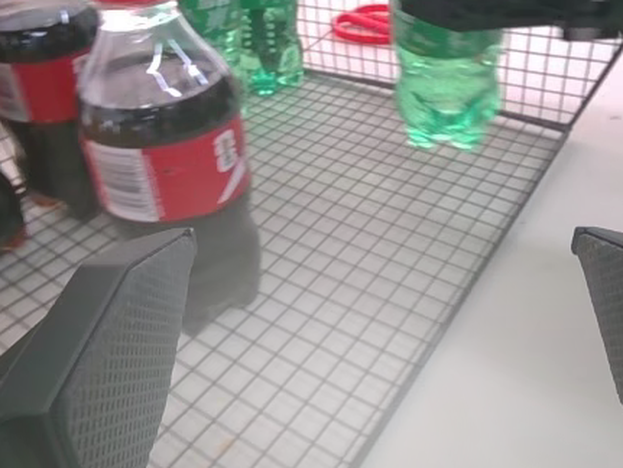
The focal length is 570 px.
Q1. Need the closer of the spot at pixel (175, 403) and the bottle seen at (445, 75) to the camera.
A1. Closer: the spot at pixel (175, 403)

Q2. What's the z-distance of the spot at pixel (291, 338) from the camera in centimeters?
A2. 25.4 centimeters or so.

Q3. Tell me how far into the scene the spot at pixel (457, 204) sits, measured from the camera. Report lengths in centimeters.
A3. I'd estimate 32.3 centimeters.

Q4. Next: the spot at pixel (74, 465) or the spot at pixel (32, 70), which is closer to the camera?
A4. Closer: the spot at pixel (74, 465)

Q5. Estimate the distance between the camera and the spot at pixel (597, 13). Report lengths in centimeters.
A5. 22.8 centimeters or so.

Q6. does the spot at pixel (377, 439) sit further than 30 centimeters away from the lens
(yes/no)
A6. No

